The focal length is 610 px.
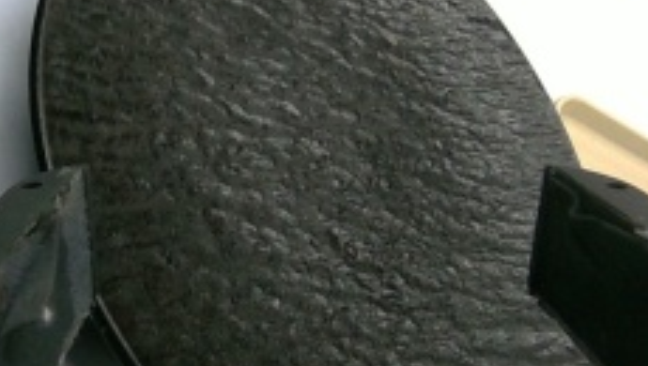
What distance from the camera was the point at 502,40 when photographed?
249 mm

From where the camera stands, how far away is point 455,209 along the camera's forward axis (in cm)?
20.4

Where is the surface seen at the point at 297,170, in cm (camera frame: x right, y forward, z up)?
(-0.8, 16.9, 0.4)

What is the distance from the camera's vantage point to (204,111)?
15.4 cm

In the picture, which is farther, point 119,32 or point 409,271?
point 409,271

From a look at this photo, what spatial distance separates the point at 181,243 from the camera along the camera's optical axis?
13.4 centimetres

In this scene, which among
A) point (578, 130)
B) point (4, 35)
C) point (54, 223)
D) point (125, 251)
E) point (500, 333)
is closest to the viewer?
point (54, 223)

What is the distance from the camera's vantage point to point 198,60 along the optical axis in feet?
0.52

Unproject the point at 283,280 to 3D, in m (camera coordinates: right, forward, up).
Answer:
(-0.010, 0.151, -0.024)

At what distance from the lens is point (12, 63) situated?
0.14 m

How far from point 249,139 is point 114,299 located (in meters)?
0.06

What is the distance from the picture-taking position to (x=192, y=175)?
0.470 ft

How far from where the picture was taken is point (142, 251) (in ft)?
0.41

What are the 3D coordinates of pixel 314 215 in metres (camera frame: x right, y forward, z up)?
(-0.003, 0.167, -0.009)

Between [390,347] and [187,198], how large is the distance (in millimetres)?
67

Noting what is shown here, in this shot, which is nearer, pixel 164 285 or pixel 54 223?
pixel 54 223

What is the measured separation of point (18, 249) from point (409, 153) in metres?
0.15

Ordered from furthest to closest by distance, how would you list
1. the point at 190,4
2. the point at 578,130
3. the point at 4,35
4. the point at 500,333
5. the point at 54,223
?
the point at 578,130 > the point at 500,333 > the point at 190,4 > the point at 4,35 > the point at 54,223

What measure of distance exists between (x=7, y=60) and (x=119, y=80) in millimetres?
30

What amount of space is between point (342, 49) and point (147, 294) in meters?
0.11

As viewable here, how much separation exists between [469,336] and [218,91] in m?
0.10

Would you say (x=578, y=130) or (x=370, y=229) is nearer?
(x=370, y=229)

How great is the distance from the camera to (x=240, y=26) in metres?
0.17
